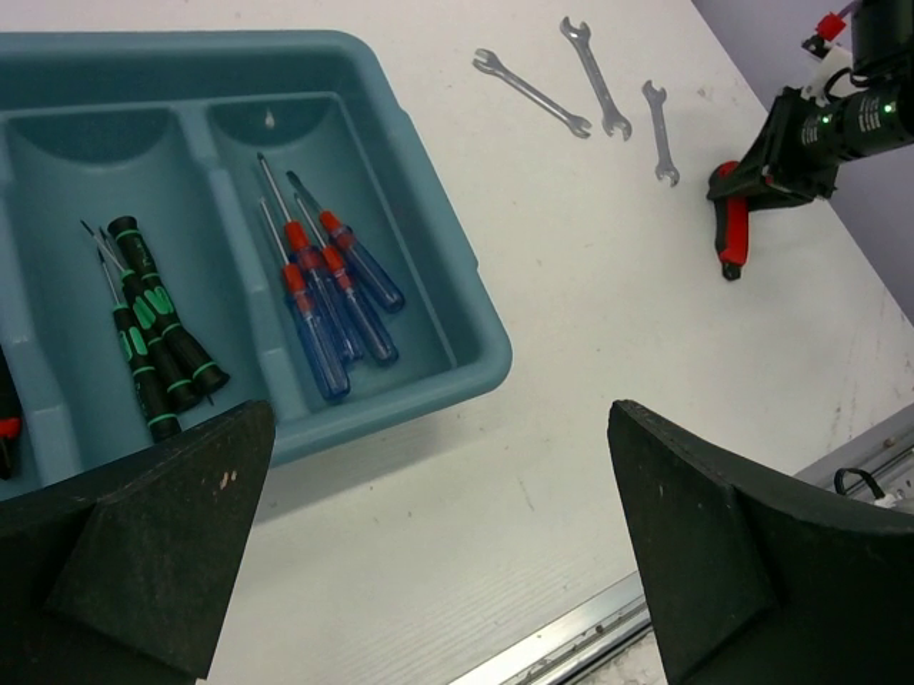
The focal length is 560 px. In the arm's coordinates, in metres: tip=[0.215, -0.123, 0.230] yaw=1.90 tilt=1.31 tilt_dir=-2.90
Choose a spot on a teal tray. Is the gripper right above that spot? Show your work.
Teal tray: at (147, 127)
Going straight down, the gripper lands at: (330, 520)
Offset right in the image ≈ -0.156 m
Offset up in the image ≈ 0.257 m
Image right, in the arm's axes = (cos(yaw), sin(yaw)) = (cos(1.90), sin(1.90)) = (-0.323, 0.946)
Image up, in the arm's axes = (-sin(yaw), cos(yaw)) = (-0.946, -0.323)
Move = offset right * image right + offset up * image up = -0.156 * (-0.323, 0.946) + 0.257 * (-0.946, -0.323) = (-0.193, -0.231) m
New position = tip + move = (0.215, -0.123) + (-0.193, -0.231) = (0.022, -0.354) m
Length of the move = sqrt((-0.193)^2 + (-0.231)^2) = 0.301 m
Lined up (within 0.02 m)? 0.301 >= 0.02, so no
